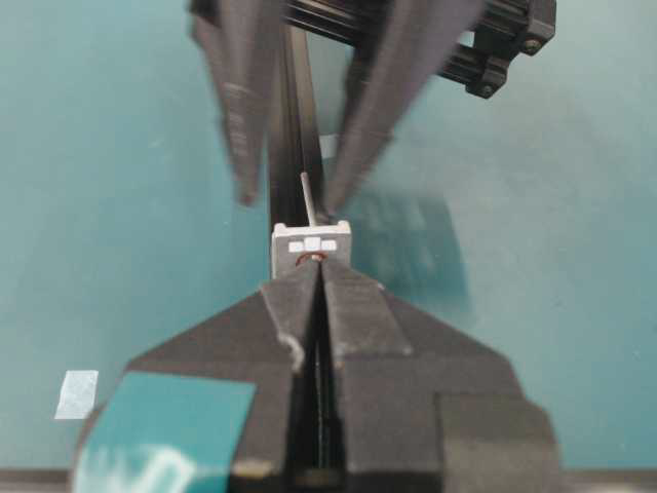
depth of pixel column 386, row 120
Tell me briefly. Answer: Approximately 0.153 m.
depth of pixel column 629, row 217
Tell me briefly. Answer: Approximately 0.274 m.
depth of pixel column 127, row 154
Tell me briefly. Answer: Approximately 0.290 m.
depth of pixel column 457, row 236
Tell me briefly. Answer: Approximately 0.261 m.
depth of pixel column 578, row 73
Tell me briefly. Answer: Approximately 0.362 m.
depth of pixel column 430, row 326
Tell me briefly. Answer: Approximately 0.098 m.
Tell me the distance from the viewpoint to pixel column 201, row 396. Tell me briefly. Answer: Roughly 0.073 m from the viewpoint.
